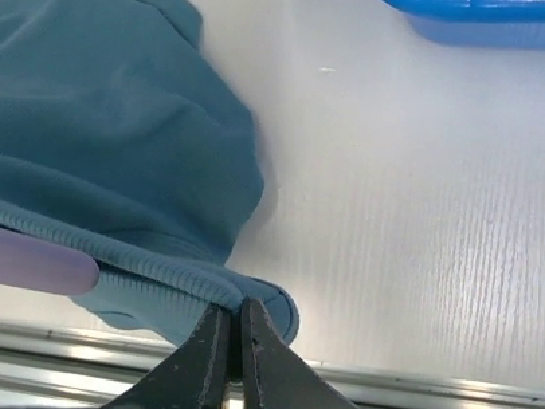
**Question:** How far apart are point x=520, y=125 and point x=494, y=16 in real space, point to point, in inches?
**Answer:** 5.0 in

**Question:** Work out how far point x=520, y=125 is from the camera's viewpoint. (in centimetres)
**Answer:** 30.0 cm

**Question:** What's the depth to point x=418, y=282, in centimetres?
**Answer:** 30.5 cm

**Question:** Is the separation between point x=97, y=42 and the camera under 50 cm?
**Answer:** yes

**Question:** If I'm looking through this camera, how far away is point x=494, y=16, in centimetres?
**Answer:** 18.9 cm

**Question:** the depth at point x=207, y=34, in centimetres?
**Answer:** 33.4 cm

